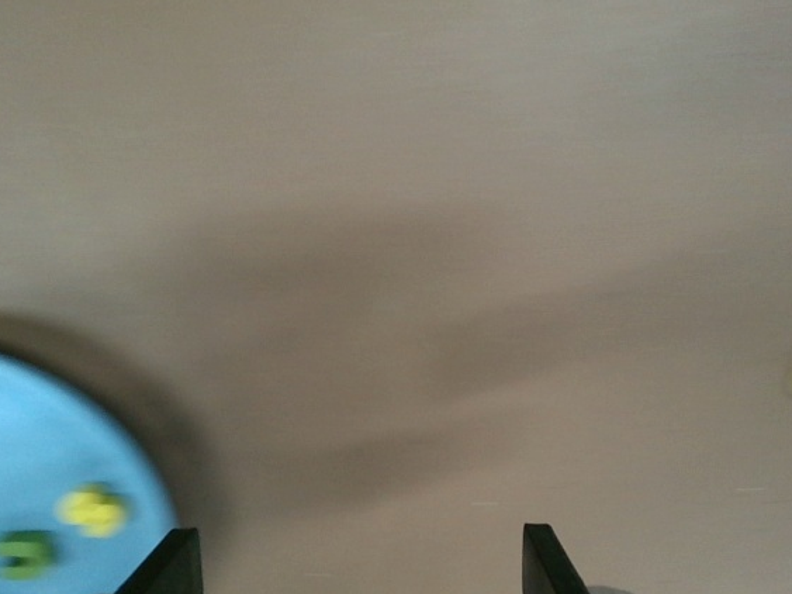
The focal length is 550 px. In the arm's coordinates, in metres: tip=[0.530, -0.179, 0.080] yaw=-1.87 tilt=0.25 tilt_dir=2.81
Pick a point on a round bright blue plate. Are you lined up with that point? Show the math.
Round bright blue plate: at (2, 427)
Where the gripper would land: (378, 402)
Gap right in the picture ~ -0.172 m
Gap up in the picture ~ -0.007 m
Picture right, in the arm's axes = (cos(yaw), sin(yaw)) = (cos(-1.87), sin(-1.87)) = (-0.295, -0.956)
Picture up, in the arm's axes = (-sin(yaw), cos(yaw)) = (0.956, -0.295)
Move = gap right * picture right + gap up * picture up = -0.172 * (-0.295, -0.956) + (-0.007) * (0.956, -0.295) = (0.044, 0.166) m
Goal = tip + move = (0.530, -0.179) + (0.044, 0.166) = (0.574, -0.013) m
Length of the move = sqrt(0.044**2 + 0.166**2) = 0.172 m
Lined up (within 0.02 m)? 0.172 >= 0.02, so no
